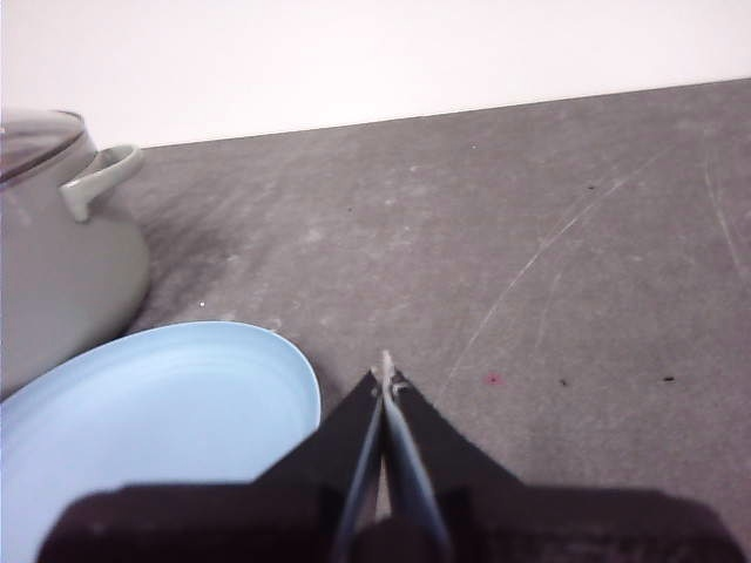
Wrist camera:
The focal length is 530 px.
Operator question: is the blue plate at [191, 401] to the gripper's left in this view? (yes/no)
=> Yes.
Should the arm shift up or down, in the image from its camera, to be aimed at the blue plate at [191, 401]?
=> Down.
